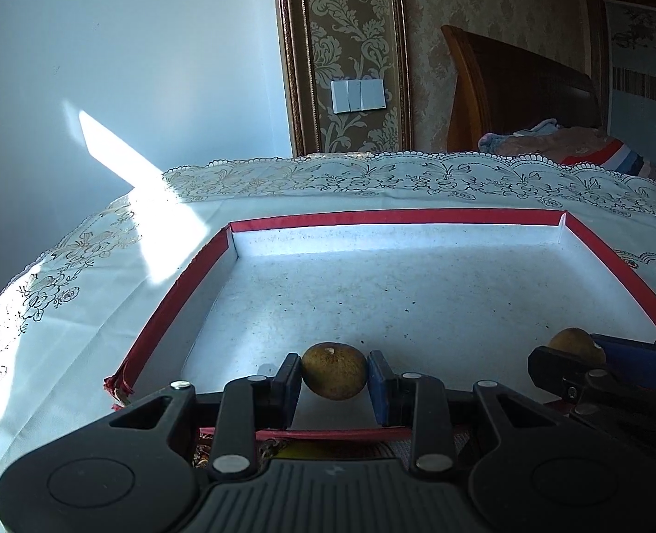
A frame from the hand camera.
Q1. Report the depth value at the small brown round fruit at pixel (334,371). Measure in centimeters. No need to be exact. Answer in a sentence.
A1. The depth of the small brown round fruit at pixel (334,371) is 14 cm.

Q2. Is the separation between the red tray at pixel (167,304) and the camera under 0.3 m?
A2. Yes.

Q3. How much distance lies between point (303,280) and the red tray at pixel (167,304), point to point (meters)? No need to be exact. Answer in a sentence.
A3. The direct distance between point (303,280) and the red tray at pixel (167,304) works out to 0.10 m.

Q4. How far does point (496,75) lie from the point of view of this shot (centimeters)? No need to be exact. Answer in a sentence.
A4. The camera sees point (496,75) at a depth of 105 cm.

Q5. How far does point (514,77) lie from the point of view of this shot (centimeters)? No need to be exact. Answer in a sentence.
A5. Relative to the camera, point (514,77) sits at a depth of 113 cm.

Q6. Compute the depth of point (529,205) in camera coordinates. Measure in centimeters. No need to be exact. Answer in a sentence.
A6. The distance between the lens and point (529,205) is 36 cm.

